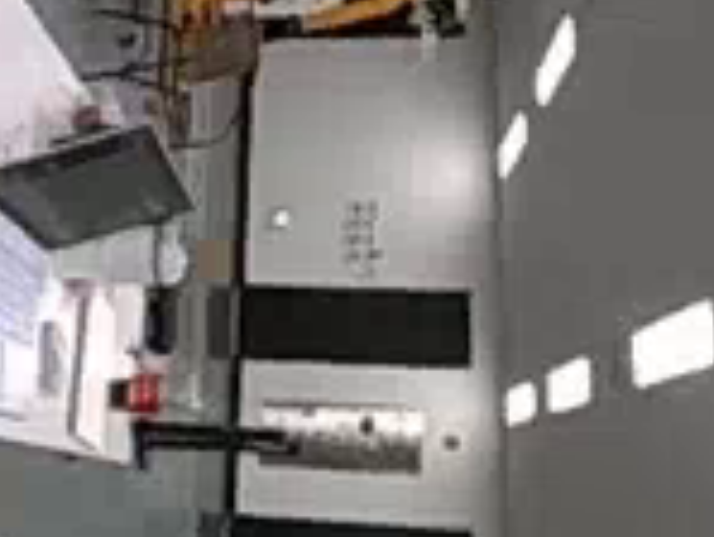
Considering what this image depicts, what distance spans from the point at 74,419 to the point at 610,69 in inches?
217.00

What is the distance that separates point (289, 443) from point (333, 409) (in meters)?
3.979

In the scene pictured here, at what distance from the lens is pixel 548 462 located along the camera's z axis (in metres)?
8.194

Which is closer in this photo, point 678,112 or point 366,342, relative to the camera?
point 678,112

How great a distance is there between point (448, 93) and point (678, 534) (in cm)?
453.5

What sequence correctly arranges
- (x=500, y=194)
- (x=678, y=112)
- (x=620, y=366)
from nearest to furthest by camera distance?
1. (x=678, y=112)
2. (x=620, y=366)
3. (x=500, y=194)

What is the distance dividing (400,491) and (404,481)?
9.7 cm

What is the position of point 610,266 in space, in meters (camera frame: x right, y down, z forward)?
(1.444, -0.033, 6.620)

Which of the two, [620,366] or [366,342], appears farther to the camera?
[366,342]

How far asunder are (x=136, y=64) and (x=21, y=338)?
4030mm

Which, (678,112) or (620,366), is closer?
(678,112)

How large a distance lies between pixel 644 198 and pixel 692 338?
1121 millimetres

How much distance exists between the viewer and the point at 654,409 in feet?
19.055

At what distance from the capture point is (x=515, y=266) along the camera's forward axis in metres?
9.332

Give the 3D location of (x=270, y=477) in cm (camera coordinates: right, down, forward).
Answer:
(-82.7, 188.3, 968.2)

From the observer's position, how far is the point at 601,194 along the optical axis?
677.7 cm

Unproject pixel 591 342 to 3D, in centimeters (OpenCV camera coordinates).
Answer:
(140.6, 44.5, 701.8)

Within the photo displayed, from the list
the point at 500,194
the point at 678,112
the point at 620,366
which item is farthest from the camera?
the point at 500,194

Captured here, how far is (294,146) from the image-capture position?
893.1 cm

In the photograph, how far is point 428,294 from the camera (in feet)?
30.518

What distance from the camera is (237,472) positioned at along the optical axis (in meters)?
9.657

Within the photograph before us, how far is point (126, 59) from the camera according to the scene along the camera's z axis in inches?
199.77

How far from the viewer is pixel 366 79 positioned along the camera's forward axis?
8905mm
